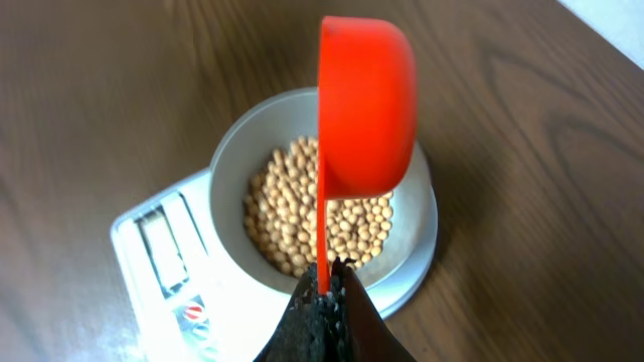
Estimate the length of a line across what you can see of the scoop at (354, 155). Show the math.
Actual size ≈ 2.9 cm
Endpoints: (318, 155), (411, 156)
Size in the image = √((411 − 318)² + (156 − 155)²) = 93 px
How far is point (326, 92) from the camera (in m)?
0.090
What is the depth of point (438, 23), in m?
0.323
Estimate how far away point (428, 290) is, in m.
0.232
